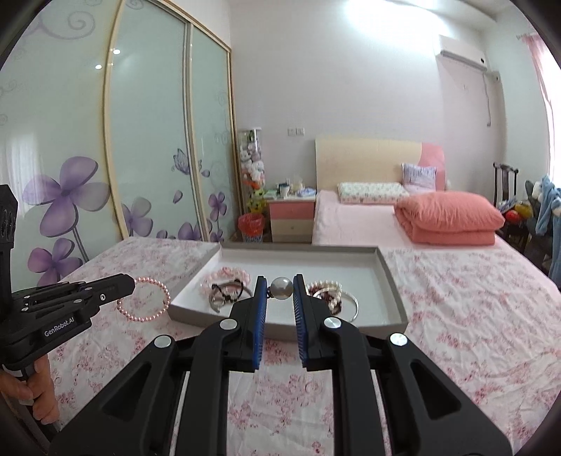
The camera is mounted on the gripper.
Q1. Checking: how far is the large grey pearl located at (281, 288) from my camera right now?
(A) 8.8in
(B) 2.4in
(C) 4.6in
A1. C

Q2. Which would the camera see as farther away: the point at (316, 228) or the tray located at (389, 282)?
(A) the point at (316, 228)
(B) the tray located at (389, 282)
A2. A

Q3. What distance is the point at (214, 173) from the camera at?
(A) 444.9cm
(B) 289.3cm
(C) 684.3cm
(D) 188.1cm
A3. D

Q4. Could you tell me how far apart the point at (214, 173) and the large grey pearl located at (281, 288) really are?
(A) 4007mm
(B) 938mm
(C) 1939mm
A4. C

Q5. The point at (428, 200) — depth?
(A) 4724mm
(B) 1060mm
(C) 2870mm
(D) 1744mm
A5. B

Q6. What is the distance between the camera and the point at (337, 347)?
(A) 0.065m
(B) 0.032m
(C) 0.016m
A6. A

